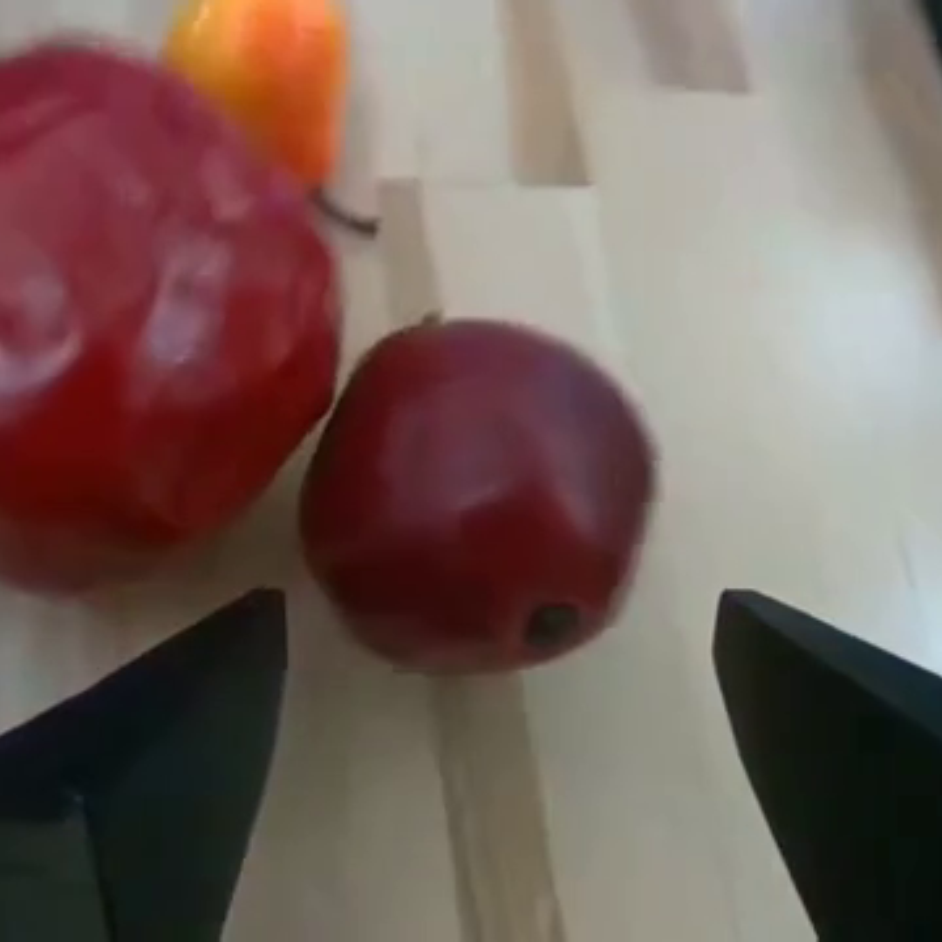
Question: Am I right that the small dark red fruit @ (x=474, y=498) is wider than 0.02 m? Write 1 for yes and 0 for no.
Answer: 1

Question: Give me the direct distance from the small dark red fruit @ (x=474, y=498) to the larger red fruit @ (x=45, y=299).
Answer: Approximately 0.047 m.

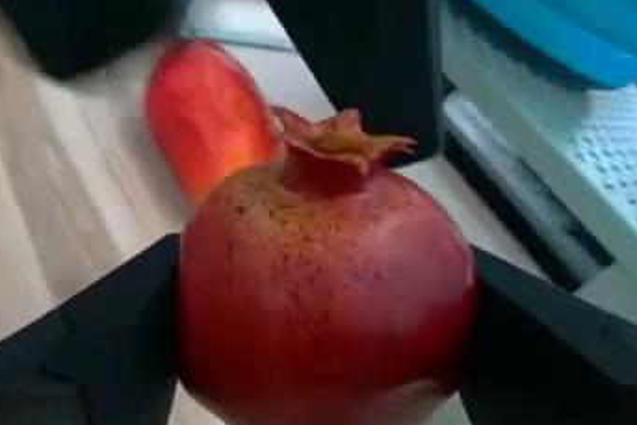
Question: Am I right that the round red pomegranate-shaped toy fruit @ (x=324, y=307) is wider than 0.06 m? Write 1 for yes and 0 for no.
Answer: 0

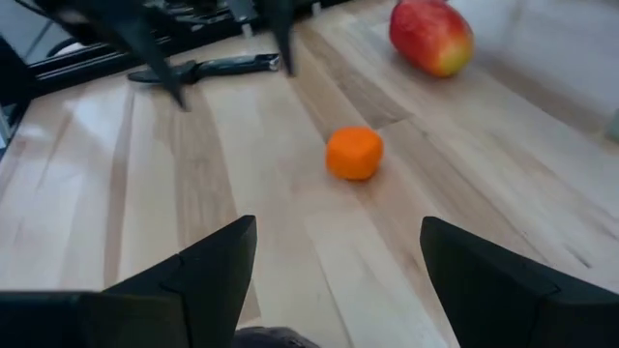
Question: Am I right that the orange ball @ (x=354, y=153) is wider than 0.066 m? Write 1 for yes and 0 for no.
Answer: 0

